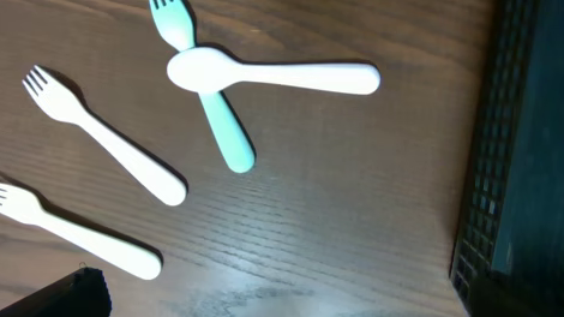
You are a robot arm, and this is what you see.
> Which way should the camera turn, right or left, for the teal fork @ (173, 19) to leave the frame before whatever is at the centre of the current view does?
right
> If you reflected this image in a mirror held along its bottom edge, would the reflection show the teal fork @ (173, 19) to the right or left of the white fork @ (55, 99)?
right
